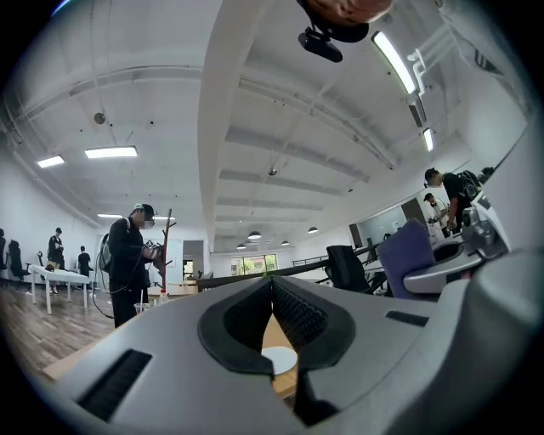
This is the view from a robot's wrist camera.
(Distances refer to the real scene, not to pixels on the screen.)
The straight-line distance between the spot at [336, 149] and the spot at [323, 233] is four hundred seventy-one centimetres.
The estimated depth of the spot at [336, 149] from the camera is three hundred nineteen centimetres.
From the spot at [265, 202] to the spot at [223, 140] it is three hundred forty-eight centimetres.
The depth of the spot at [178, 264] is four hundred thirty-one centimetres.
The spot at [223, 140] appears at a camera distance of two hundred forty-six centimetres.
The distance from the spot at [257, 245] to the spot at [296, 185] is four hundred four centimetres.
